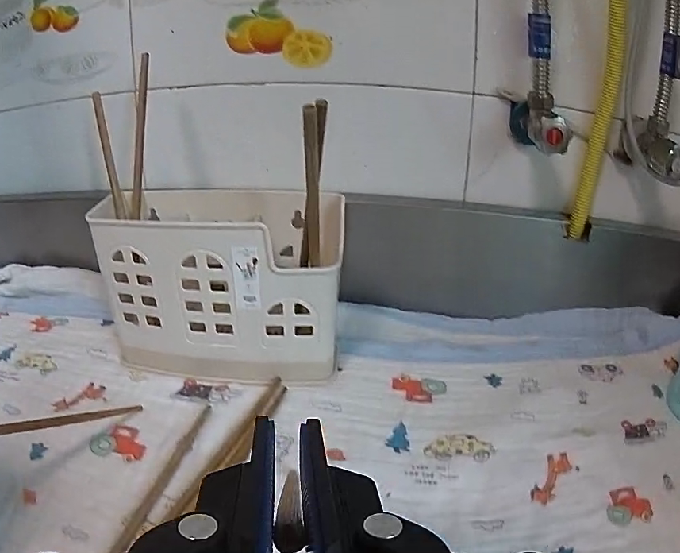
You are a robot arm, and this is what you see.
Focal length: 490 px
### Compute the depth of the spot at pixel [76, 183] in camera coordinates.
Approximately 49.1 cm.

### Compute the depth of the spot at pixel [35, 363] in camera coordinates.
Approximately 38.8 cm.

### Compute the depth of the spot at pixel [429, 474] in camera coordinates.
Approximately 31.2 cm.

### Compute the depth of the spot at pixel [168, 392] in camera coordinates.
Approximately 37.4 cm.

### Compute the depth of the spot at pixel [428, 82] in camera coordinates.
Approximately 42.6 cm.

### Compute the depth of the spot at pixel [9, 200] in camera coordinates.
Approximately 47.9 cm.

